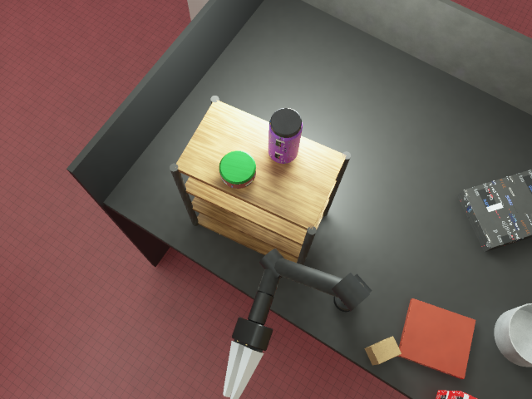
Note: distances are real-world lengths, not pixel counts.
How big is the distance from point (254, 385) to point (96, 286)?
0.89 meters

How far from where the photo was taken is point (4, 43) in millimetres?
2849

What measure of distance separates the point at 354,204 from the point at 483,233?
0.40m

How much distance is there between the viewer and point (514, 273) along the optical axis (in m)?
1.51

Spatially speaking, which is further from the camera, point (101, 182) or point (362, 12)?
point (362, 12)

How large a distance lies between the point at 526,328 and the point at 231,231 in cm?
92.3

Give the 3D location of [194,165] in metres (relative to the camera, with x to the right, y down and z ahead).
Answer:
(-0.169, -0.081, 1.156)

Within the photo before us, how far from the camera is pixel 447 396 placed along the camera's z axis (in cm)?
130.2

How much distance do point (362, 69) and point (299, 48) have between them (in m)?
0.24

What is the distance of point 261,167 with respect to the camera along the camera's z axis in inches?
45.54

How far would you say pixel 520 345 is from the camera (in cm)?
143.0

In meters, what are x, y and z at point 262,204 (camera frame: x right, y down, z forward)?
(-0.009, 0.012, 1.124)

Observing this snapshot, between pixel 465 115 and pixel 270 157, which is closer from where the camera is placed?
pixel 270 157

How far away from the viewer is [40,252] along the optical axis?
2.42m

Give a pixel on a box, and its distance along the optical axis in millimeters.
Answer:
[382, 351], 1341 millimeters

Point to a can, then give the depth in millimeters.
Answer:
[237, 169], 1116 millimeters

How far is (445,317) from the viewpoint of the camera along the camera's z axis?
4.717ft

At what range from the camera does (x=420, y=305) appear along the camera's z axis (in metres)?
1.45

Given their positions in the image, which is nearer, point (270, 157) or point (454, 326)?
point (270, 157)
